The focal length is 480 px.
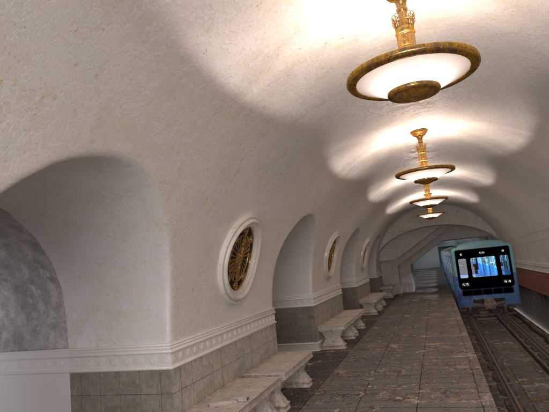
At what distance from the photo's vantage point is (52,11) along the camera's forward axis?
2.51 m

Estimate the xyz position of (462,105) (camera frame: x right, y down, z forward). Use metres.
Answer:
(2.76, -1.46, 6.96)

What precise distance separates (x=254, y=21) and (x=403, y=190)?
12.2m

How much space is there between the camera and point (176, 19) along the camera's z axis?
3.15 metres

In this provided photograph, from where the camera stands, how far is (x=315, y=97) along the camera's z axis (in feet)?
17.9

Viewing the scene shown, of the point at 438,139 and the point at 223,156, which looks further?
the point at 438,139

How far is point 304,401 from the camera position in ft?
21.8

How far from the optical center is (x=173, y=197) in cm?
457

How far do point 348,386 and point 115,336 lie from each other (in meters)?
3.78

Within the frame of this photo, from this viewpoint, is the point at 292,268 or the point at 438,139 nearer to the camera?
the point at 438,139

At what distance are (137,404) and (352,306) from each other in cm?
1201

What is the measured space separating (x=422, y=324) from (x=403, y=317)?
5.61 feet

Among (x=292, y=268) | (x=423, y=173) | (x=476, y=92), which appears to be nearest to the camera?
(x=476, y=92)

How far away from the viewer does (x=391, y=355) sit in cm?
911

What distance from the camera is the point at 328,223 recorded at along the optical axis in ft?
35.9

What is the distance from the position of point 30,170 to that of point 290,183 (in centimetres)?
463

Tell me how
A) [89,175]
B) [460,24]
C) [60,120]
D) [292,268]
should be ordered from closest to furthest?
[60,120]
[89,175]
[460,24]
[292,268]

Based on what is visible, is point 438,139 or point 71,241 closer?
point 71,241

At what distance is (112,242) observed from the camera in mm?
4900

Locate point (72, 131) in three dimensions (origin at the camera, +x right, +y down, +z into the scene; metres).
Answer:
(-1.33, -0.49, 3.12)

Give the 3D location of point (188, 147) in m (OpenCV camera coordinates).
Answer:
(-0.79, -0.54, 4.37)

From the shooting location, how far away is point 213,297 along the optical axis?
5.90 m

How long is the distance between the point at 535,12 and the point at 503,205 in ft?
38.5
